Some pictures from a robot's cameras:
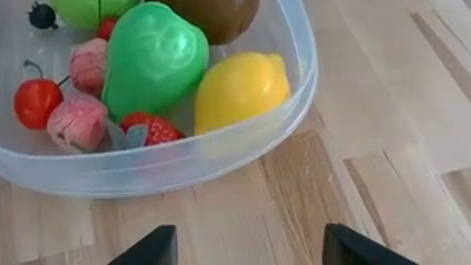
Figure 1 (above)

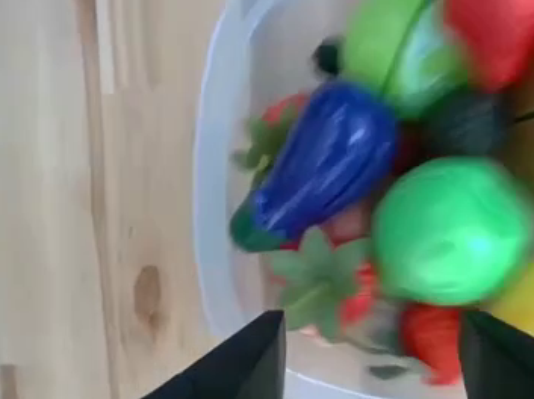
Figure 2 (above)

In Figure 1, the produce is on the left.
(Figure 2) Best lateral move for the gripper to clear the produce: left.
